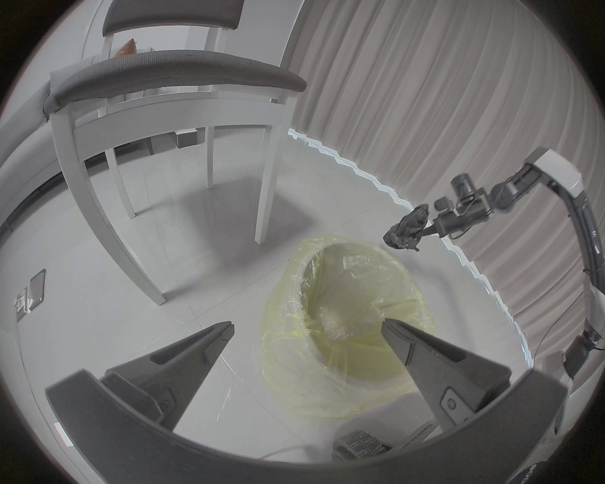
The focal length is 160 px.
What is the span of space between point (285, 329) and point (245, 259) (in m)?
0.345

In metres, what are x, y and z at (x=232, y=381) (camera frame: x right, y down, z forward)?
(-0.147, 0.291, 0.262)

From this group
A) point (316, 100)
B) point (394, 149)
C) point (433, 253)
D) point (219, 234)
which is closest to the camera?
point (219, 234)

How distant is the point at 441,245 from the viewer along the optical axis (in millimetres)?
987

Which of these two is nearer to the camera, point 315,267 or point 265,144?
point 315,267

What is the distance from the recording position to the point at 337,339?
1.196 feet

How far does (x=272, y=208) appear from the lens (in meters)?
0.654

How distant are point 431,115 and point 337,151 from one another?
0.883 meters

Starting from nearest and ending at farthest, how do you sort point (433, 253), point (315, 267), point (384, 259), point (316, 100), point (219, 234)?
1. point (315, 267)
2. point (384, 259)
3. point (219, 234)
4. point (433, 253)
5. point (316, 100)

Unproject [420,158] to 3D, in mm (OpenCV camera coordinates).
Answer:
(892, -641, 989)

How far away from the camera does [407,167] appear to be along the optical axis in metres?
1.099

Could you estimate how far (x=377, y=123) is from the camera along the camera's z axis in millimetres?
1079

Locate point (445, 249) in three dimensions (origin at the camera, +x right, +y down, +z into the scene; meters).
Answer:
(1.057, 0.048, 0.975)

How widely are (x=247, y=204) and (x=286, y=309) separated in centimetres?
54.6

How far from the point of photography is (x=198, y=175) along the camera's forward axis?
66.6cm

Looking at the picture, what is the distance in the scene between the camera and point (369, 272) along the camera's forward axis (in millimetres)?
303

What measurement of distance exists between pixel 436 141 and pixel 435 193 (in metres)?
0.379

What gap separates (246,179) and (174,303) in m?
0.624

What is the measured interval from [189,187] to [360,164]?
1.305 metres

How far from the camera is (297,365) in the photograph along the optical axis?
0.455 feet

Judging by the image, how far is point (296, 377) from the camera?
0.453ft
